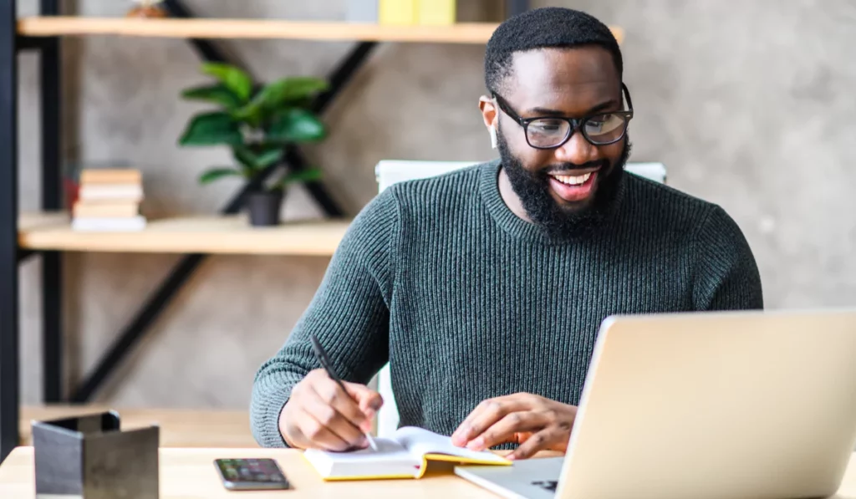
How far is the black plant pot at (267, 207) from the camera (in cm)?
384.0
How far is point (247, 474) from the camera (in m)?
2.447
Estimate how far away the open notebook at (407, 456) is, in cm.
248.3
